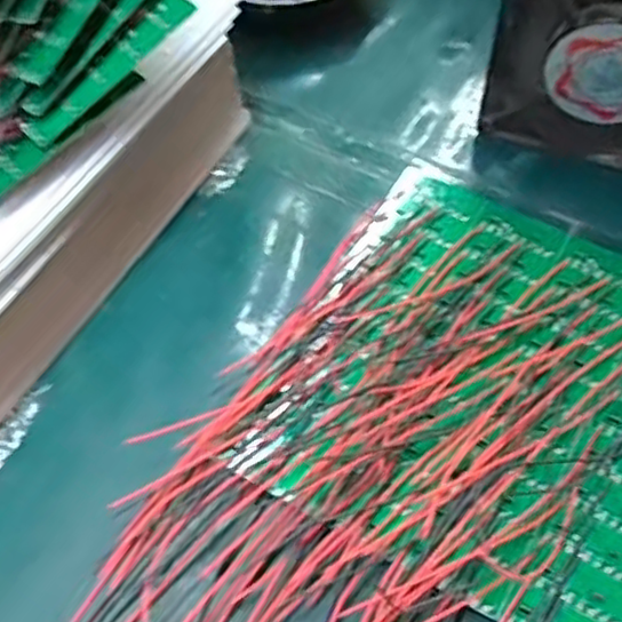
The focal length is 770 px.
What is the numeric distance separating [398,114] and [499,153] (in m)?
0.07

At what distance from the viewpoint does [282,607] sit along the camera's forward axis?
0.32m

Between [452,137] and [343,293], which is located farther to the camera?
[452,137]

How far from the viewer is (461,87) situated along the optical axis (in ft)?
1.58

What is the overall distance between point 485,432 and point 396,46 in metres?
0.27

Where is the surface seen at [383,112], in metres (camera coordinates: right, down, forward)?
(0.044, -0.120, 0.471)

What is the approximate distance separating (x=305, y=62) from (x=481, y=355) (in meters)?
0.23

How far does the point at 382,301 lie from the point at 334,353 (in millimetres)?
38

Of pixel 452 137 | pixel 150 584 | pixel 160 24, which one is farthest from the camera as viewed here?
pixel 452 137

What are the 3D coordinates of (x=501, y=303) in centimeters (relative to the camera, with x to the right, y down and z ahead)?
(9.8, -0.4, 39.4)

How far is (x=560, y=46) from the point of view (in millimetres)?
394

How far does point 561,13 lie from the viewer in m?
0.39

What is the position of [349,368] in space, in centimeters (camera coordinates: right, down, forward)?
(1.9, 2.8, 37.1)

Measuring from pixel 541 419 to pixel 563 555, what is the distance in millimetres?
64

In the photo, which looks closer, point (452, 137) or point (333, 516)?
point (333, 516)

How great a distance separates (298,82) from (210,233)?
0.397 feet

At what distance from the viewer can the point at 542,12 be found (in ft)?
1.28

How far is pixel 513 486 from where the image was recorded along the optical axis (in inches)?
13.31

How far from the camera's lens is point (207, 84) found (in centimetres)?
51.2

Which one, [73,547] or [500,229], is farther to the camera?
[500,229]

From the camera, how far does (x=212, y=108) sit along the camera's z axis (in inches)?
20.09

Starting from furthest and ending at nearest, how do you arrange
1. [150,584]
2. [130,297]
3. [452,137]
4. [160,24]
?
[452,137], [130,297], [160,24], [150,584]

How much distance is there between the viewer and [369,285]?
1.304ft
